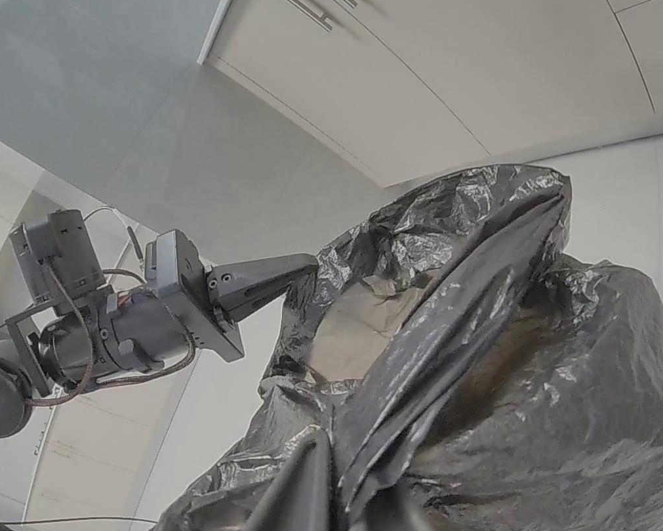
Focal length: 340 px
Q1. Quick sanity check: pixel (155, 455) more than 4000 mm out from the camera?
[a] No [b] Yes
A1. [a]

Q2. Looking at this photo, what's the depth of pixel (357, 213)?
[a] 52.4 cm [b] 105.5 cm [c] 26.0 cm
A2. [b]

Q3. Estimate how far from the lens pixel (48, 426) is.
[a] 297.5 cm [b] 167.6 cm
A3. [b]

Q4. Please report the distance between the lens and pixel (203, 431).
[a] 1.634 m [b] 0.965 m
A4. [a]

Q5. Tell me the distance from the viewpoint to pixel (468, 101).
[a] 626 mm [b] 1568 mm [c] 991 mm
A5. [a]

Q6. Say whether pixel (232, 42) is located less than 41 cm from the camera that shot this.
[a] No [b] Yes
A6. [a]

